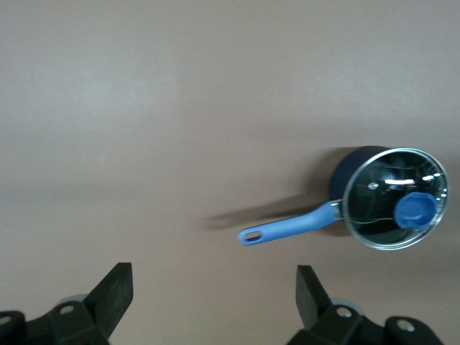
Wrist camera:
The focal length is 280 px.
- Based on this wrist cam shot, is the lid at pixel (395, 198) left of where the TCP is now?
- no
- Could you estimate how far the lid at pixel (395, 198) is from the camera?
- 0.434 metres
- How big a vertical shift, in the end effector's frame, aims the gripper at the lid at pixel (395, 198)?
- up by 0.003 metres
